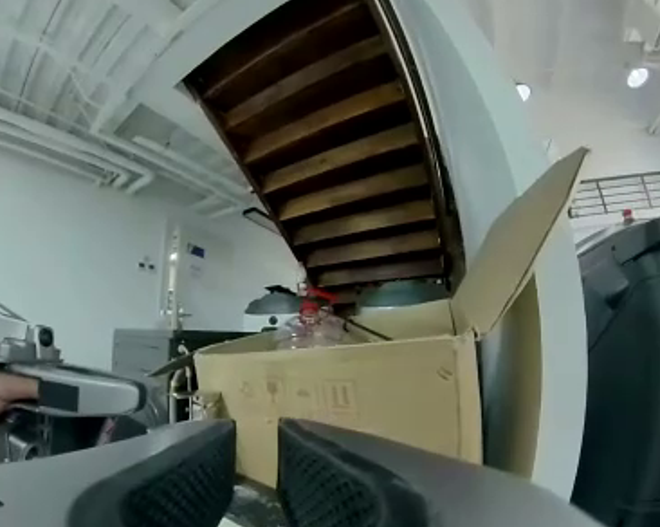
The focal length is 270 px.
Input: camera to the spot at pixel (55, 157) distance pls
Output: The spot at pixel (55, 157) sits about 5.0 feet away.
Input: Estimate, in the real 3D scene, the distance from the spot at pixel (458, 383) to the spot at pixel (394, 255).
Output: 6.9 feet
Input: Which is nearer to us in this shot, the spot at pixel (119, 334) or the spot at pixel (394, 255)?
Output: Looks like the spot at pixel (119, 334).
Input: The spot at pixel (354, 181) or the spot at pixel (190, 55): which one is farther away from the camera?
Output: The spot at pixel (354, 181) is more distant.
Input: Quick check: how far is the spot at pixel (190, 55) from the spot at pixel (354, 181)?
Output: Roughly 4.5 feet in a straight line.
Input: Looking at this photo, what's the depth of the spot at pixel (458, 383)?
Output: Looks like 1.0 feet.
Input: how far away is the spot at pixel (15, 230) from the camera in this shot
Output: Maybe 4.1 feet.
Input: What is the true 3D distance from the spot at pixel (55, 157) to the spot at pixel (119, 334)?
Output: I'd say 6.5 feet.
